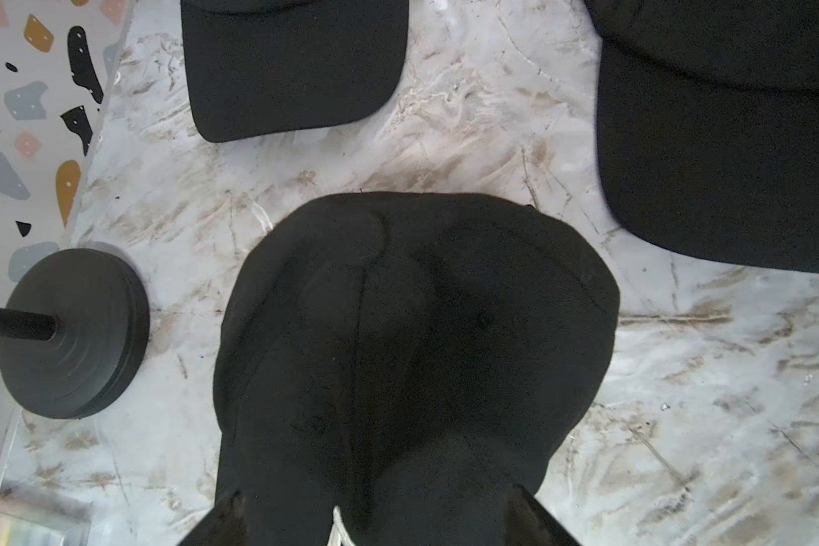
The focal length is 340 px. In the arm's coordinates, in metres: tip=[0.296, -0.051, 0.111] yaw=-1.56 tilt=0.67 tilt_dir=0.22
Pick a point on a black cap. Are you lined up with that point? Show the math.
Black cap: at (289, 64)
Where the gripper would land if lowered vertically: (401, 444)
Offset right in the image ≈ -0.069 m
Offset up in the image ≈ 0.227 m
Image right, in the arm's axes = (cos(yaw), sin(yaw)) = (cos(-1.56), sin(-1.56)) = (0.011, -1.000)
Image up, in the arm's axes = (-sin(yaw), cos(yaw)) = (1.000, 0.011)
Move = offset right * image right + offset up * image up = -0.069 * (0.011, -1.000) + 0.227 * (1.000, 0.011) = (0.226, 0.071) m
New position = tip + move = (0.296, -0.051) + (0.226, 0.071) = (0.522, 0.020) m
Distance to move = sqrt(0.226^2 + 0.071^2) = 0.237 m
Lined up (within 0.02 m)? 0.237 >= 0.02, so no
